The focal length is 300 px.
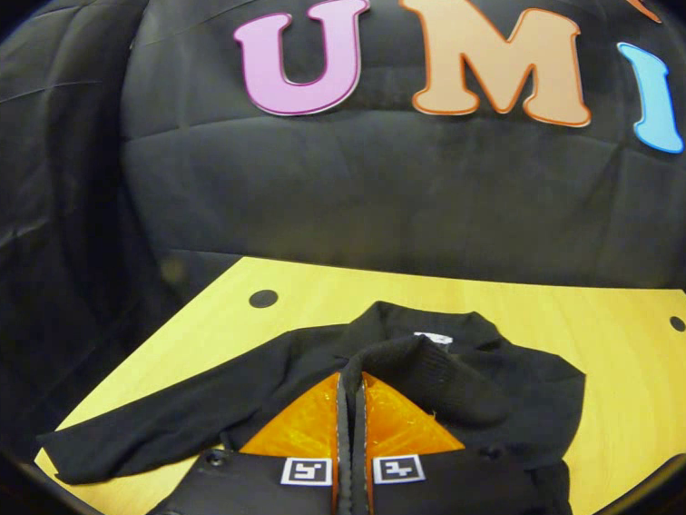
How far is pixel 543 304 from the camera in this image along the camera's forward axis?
0.440 meters

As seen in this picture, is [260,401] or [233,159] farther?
[233,159]

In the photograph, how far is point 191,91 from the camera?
0.518 m

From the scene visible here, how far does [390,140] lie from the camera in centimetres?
50.7

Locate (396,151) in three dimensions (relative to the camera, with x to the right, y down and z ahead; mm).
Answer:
(99, -223, 515)

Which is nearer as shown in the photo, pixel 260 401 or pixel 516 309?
pixel 260 401

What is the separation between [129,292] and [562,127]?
119.9cm

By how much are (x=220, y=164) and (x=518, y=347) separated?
2.272ft

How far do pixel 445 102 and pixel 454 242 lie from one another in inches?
12.20

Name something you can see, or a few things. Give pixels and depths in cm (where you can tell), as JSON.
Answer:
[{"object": "yellow table", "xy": [641, 371]}, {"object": "black garment", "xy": [523, 382], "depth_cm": 28.4}, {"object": "white label", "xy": [433, 337]}]

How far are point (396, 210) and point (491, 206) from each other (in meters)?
0.186

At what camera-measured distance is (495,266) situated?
0.571 m

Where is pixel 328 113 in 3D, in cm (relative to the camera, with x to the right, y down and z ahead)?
(-2.7, -30.8, 50.8)

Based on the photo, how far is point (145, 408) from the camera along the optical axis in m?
0.252

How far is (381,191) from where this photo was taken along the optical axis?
56.2cm

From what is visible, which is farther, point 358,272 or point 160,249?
point 160,249

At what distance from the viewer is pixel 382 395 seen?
12.0cm

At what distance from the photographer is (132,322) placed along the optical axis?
76.9 cm
